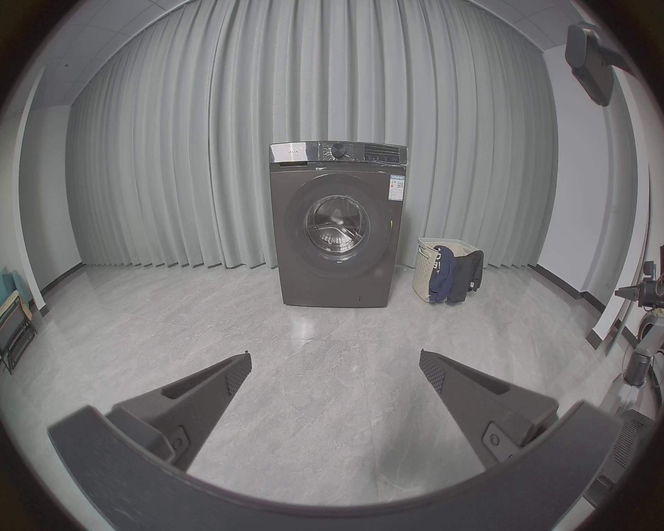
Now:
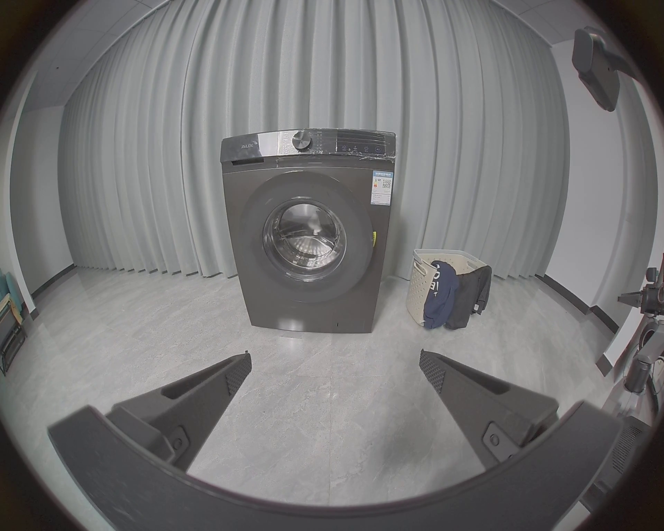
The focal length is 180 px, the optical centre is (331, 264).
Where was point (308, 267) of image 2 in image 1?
[337, 250]
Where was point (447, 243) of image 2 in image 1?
[446, 233]
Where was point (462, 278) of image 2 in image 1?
[459, 259]
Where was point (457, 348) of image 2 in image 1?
[458, 318]
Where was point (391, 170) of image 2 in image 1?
[403, 174]
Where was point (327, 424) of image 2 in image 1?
[361, 374]
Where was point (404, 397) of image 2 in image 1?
[419, 353]
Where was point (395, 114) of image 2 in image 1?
[400, 122]
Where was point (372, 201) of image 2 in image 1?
[389, 198]
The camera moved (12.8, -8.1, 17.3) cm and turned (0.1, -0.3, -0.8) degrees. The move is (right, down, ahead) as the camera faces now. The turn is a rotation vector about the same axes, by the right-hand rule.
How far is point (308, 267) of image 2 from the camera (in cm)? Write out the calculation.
Same point in image 1: (337, 250)
Lens distortion: small
Without the rotation = (337, 250) rotated by (-0.1, 0.3, 0.8) degrees = (338, 250)
Disparity in x = 338 - 308 = 30 px
Pixels from centre = 338 - 331 = 7 px
Depth = (focal length * move right - pixels from centre * move ahead) / disparity = (180 * 12.8 - 7 * 17.3) / 30 = (2304 - 121.1) / 30 = 2182.9 / 30 = 72.8 cm
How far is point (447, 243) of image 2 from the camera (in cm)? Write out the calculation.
Same point in image 1: (446, 233)
Lens distortion: too large to triangulate
Depth by eye ≈ 122.6 cm
